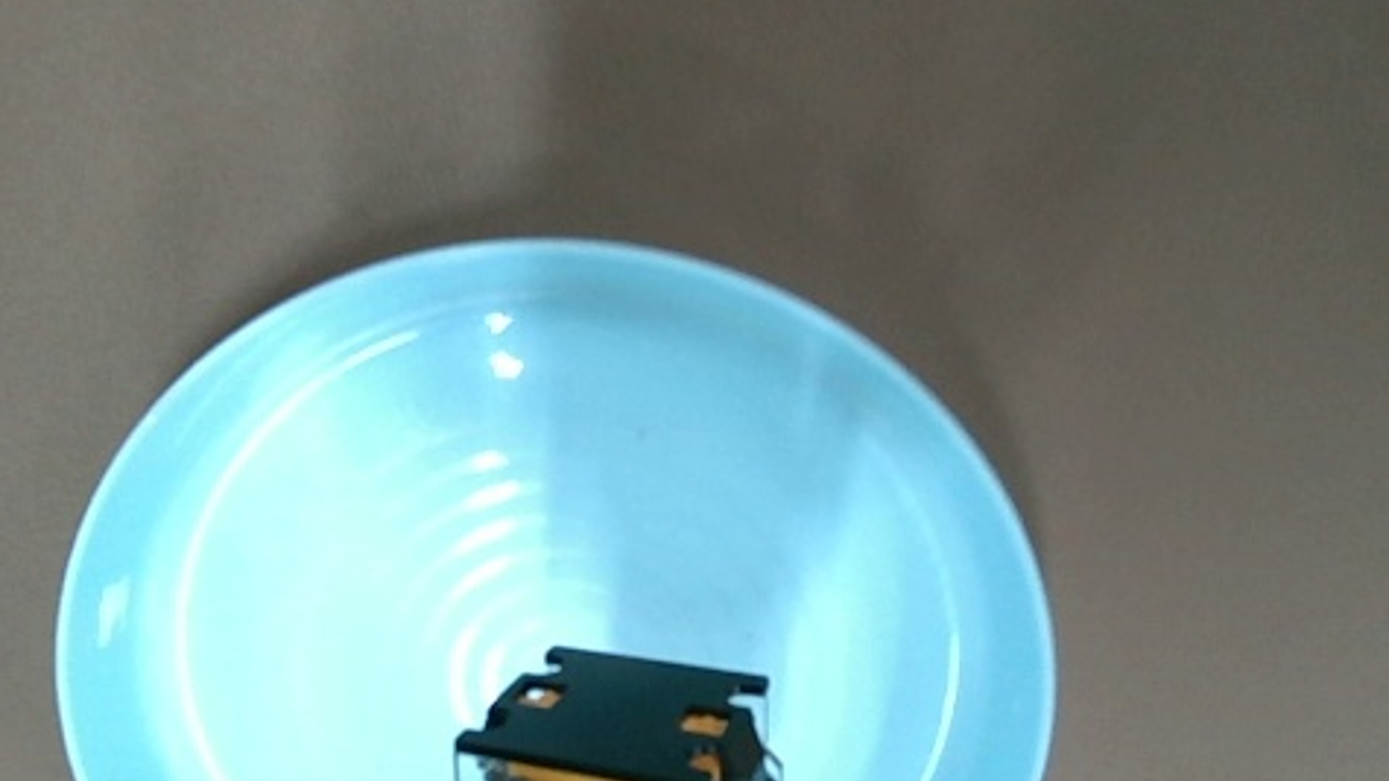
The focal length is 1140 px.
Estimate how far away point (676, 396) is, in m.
0.200
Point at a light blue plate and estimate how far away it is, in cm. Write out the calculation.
Pixel: (460, 460)
Edges: (59, 623), (1038, 579)
Size in the image = √((1038 − 59)² + (623 − 579)²) = 980 px
Physical size ≈ 17.5 cm
Distance from the camera = focal length × physical size ÷ size in the image = 1140 × 17.5 ÷ 980 = 20.4 cm
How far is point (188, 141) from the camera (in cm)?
19.1
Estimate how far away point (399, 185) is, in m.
0.194
